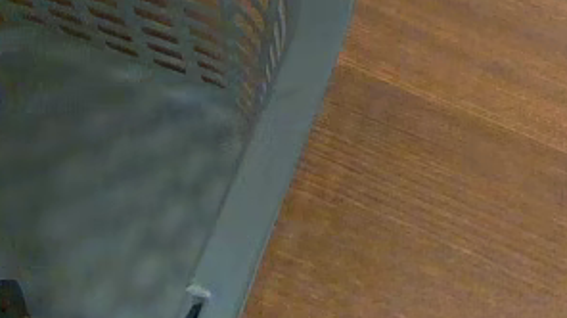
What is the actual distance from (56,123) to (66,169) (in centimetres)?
3.5

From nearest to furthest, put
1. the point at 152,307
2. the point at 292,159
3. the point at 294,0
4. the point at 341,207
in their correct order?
the point at 292,159
the point at 294,0
the point at 152,307
the point at 341,207

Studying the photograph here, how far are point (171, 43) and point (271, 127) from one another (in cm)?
23.4

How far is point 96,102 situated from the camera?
45.8 cm

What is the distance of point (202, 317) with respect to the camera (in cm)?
17.7

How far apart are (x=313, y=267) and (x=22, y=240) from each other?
19.8 centimetres

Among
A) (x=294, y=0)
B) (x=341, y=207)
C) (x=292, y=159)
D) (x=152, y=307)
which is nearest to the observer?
(x=292, y=159)

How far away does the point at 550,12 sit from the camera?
491 mm

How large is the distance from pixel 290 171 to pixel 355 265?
286 millimetres

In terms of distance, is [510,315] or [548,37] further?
[548,37]

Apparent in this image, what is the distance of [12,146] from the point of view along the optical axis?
45.4cm

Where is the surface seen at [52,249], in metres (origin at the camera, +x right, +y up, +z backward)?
(-0.153, -0.059, -0.440)

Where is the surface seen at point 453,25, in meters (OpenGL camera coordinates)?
(0.139, 0.109, -0.491)

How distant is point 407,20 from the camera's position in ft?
1.62

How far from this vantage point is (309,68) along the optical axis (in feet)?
0.64

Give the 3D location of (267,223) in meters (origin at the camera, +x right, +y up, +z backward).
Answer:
(-0.004, -0.018, -0.182)

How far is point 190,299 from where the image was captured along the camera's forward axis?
179 mm

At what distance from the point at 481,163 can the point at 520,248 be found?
68mm

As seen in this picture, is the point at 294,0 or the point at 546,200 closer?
the point at 294,0

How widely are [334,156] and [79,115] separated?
0.19 meters

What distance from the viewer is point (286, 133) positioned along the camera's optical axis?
0.19 metres

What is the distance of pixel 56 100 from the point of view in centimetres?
46.0
